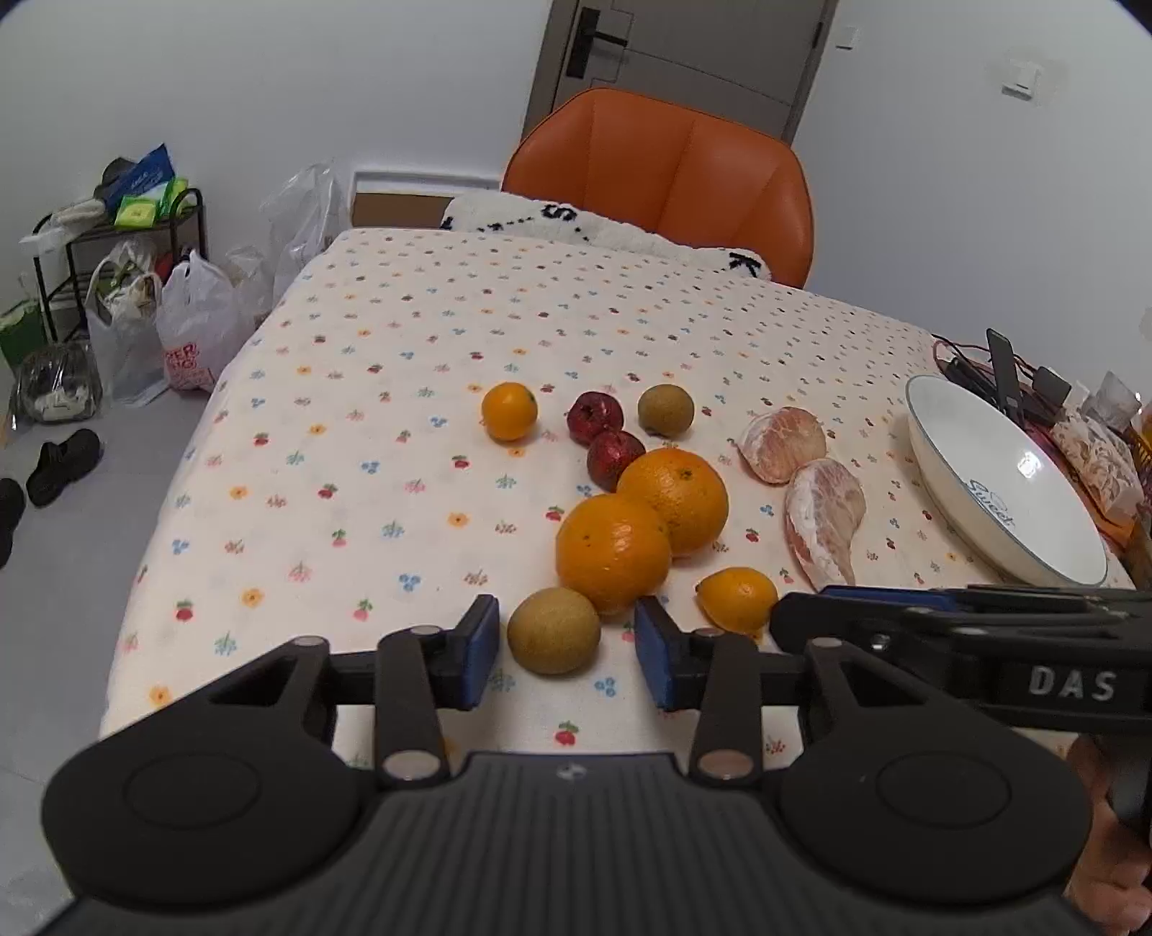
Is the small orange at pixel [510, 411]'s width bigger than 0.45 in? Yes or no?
Yes.
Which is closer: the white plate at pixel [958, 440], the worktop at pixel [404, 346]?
The worktop.
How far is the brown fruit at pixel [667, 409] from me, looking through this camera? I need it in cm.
25.4 cm.
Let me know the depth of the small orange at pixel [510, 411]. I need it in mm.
225 mm.
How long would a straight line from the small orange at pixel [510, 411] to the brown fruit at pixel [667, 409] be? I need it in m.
0.078 m.
